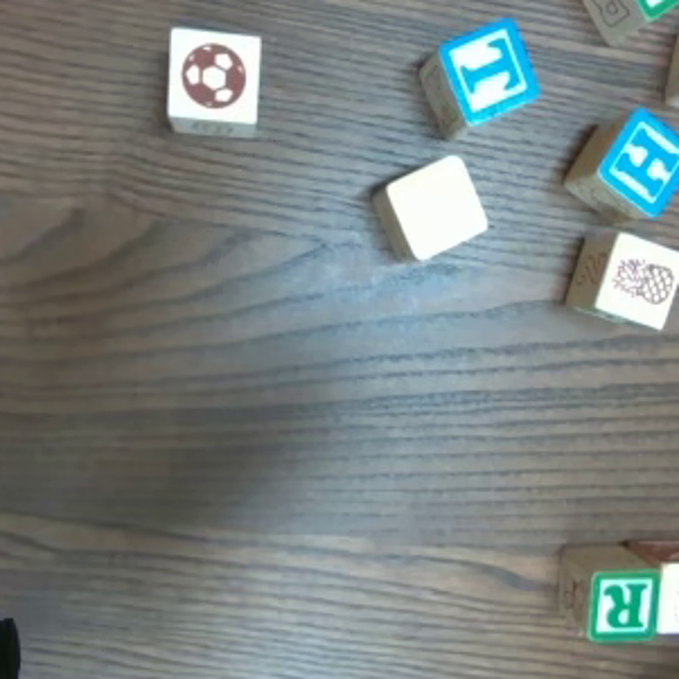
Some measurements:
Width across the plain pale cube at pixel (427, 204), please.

about 3.3 centimeters

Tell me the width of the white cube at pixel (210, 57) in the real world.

about 3.0 centimeters

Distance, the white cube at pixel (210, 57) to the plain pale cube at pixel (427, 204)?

about 9.0 centimeters

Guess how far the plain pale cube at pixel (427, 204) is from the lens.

about 26.4 centimeters

